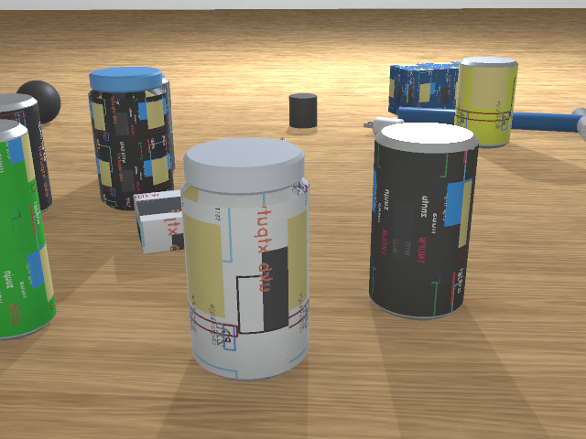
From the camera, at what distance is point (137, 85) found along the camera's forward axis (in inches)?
23.32

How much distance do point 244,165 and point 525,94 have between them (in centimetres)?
101.6

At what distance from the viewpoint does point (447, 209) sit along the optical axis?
1.315ft

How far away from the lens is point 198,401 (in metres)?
0.352

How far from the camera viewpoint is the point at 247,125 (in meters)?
0.981

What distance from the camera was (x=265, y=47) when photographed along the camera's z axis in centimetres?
199.1

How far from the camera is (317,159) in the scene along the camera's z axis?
2.632 feet

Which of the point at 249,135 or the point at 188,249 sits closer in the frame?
the point at 188,249

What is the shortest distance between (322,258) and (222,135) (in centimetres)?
44.1

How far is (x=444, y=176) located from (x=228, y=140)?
13.3cm

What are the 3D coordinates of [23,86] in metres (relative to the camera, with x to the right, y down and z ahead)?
(-0.406, -0.200, 0.968)

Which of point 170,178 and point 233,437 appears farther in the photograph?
point 170,178

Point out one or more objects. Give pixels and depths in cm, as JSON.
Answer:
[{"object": "jar", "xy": [247, 256], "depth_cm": 33.4}, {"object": "can", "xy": [486, 99], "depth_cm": 81.9}]

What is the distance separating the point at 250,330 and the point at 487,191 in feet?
1.356

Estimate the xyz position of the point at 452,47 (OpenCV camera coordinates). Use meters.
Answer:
(0.485, -0.524, 1.954)

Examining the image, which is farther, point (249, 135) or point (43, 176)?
point (249, 135)

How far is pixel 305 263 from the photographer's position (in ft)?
1.184

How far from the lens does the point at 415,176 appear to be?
1.292 ft
